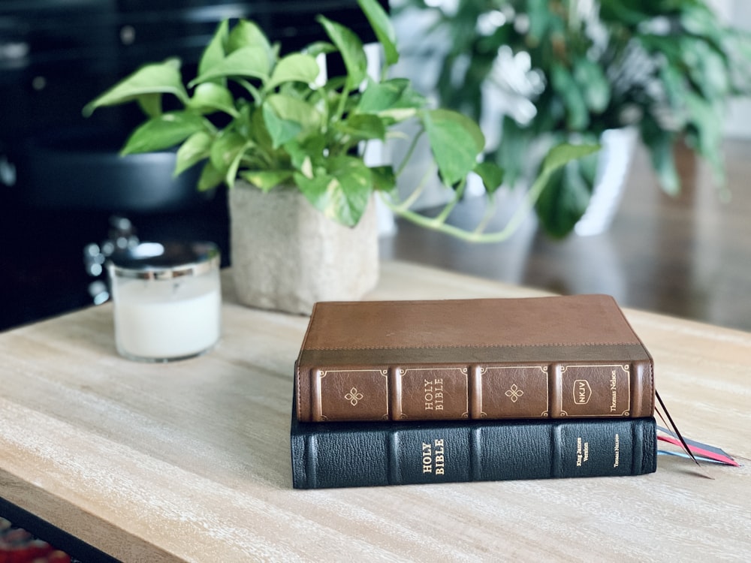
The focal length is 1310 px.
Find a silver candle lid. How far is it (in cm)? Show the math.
Pixel: (164, 260)
Edge pixels: (107, 263), (218, 256)
Size in the image = √((218 - 107)² + (263 - 256)²) = 111 px
Real size ≈ 9.4 cm
Distance = focal length × real size / size in the image = 1310 × 9.4 / 111 = 110.9 cm
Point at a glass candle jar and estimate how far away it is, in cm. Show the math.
Pixel: (166, 299)
Edge pixels: (151, 361), (179, 244)
Size in the image = √((179 - 151)² + (361 - 244)²) = 120 px
Real size ≈ 10.1 cm
Distance = focal length × real size / size in the image = 1310 × 10.1 / 120 = 110.3 cm
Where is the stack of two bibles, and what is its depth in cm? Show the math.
Pixel: (471, 391)
Edge pixels: (294, 400), (651, 388)
Size in the image = √((651 - 294)² + (400 - 388)²) = 357 px
Real size ≈ 24.9 cm
Distance = focal length × real size / size in the image = 1310 × 24.9 / 357 = 91.4 cm
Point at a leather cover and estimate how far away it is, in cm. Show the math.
Pixel: (468, 452)
Edge pixels: (294, 455), (654, 446)
Size in the image = √((654 - 294)² + (455 - 446)²) = 360 px
Real size ≈ 25.1 cm
Distance = focal length × real size / size in the image = 1310 × 25.1 / 360 = 91.3 cm
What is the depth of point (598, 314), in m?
0.990
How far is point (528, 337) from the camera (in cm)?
94.7
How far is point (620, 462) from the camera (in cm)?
91.6
